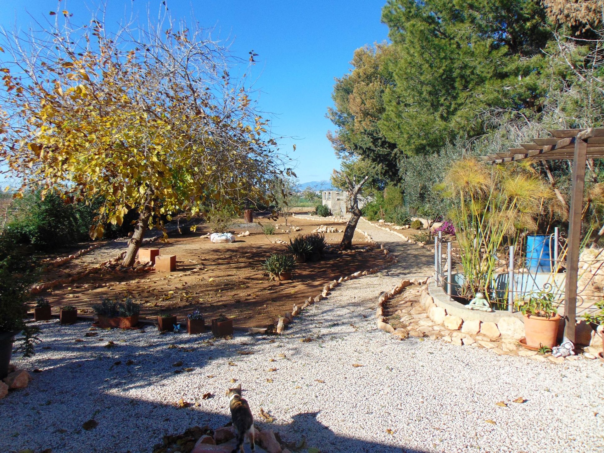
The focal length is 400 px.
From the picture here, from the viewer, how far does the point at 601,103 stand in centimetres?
852

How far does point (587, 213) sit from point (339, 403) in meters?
8.60

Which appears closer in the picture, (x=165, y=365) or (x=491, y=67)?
(x=165, y=365)

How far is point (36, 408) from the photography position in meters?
2.90

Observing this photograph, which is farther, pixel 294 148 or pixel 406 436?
pixel 294 148

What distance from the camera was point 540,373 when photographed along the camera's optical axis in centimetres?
342

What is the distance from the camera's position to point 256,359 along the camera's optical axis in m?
3.85

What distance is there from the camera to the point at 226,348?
13.6ft

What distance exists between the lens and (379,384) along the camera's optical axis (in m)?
3.29

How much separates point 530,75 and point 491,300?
8438 mm

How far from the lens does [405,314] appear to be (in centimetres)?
522

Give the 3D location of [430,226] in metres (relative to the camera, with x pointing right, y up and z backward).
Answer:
(4.37, 0.01, -13.70)

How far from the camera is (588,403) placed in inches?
114

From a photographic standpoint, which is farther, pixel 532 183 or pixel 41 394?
pixel 532 183

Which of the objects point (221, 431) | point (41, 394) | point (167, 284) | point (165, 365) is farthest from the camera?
point (167, 284)

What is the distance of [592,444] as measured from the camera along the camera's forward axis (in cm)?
243

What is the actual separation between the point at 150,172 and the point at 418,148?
34.9ft

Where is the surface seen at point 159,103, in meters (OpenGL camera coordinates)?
(-2.45, 2.11, -6.91)

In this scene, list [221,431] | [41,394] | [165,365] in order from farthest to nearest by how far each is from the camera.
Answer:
1. [165,365]
2. [41,394]
3. [221,431]

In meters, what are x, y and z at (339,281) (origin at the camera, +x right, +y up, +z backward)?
(0.69, -1.02, -7.45)

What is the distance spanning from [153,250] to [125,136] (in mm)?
4006

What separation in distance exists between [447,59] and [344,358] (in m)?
10.9

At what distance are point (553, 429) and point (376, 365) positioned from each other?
4.72ft
